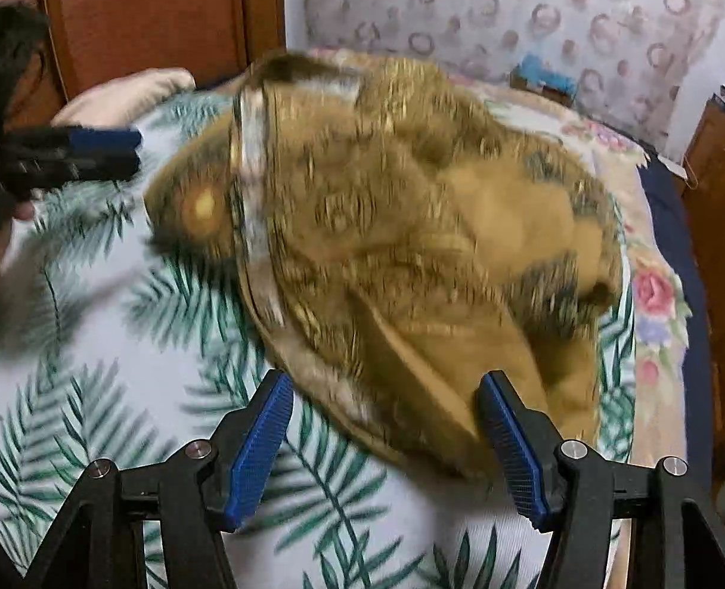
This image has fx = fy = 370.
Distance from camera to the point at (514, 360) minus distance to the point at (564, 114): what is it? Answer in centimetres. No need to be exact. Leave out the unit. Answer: -86
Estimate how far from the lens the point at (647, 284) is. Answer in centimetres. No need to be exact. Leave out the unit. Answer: 53
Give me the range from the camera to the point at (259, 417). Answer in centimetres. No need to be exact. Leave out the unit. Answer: 9
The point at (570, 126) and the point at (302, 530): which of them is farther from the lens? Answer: point at (570, 126)
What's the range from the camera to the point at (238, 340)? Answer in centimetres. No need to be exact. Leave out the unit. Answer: 17
